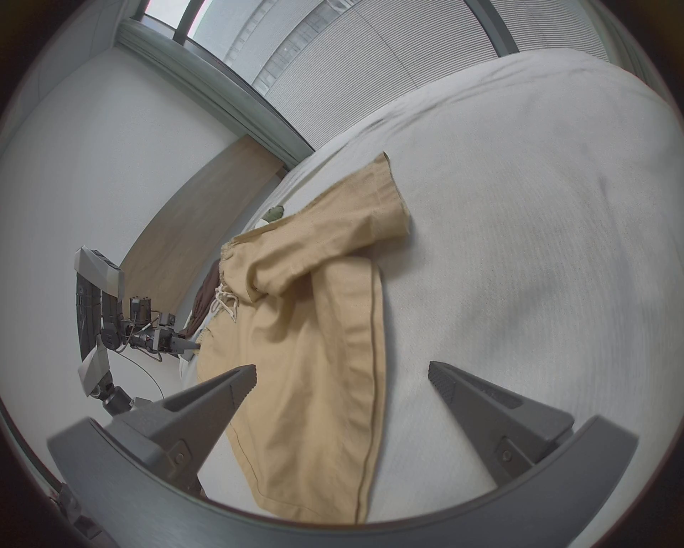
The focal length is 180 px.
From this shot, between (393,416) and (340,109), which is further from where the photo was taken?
(340,109)

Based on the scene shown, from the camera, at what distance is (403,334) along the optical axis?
10.5 centimetres

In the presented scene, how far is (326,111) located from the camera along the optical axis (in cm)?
95.9

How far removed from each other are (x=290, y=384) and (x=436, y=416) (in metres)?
0.110

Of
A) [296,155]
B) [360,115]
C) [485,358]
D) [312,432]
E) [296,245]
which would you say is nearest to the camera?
[485,358]

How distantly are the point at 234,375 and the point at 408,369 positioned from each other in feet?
0.292

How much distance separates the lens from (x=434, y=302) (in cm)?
10.1

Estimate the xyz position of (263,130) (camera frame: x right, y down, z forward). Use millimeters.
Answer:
(-547, -1007, 1036)

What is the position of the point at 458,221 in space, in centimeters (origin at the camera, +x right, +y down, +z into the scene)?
(8.4, -3.8, 11.6)

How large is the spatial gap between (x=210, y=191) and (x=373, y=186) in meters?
1.160

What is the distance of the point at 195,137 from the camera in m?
0.882

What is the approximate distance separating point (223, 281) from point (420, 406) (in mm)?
413

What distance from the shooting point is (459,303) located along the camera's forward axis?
90mm

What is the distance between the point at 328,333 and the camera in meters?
0.135

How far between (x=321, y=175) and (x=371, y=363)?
534mm

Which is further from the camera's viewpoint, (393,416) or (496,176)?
(496,176)

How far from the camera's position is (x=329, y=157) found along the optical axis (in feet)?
1.862

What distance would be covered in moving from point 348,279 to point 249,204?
4.147ft

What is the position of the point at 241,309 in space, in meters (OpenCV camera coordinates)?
(-0.198, 0.068, 0.338)

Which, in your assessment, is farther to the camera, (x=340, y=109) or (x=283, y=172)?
(x=283, y=172)

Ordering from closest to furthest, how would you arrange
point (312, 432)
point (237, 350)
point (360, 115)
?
point (312, 432) < point (237, 350) < point (360, 115)

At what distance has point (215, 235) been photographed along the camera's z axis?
3.073 ft

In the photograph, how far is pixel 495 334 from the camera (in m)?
0.069
